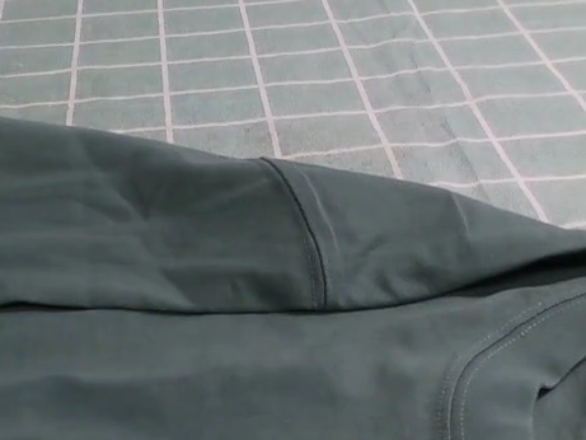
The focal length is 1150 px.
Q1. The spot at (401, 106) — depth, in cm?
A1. ~56.5 cm

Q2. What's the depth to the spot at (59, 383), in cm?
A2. ~37.9 cm

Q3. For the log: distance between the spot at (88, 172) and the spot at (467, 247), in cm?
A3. ~16.1 cm

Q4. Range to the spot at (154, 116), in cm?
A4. ~56.4 cm

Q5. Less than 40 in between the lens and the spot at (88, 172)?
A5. yes

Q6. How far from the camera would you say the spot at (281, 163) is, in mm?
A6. ~460 mm

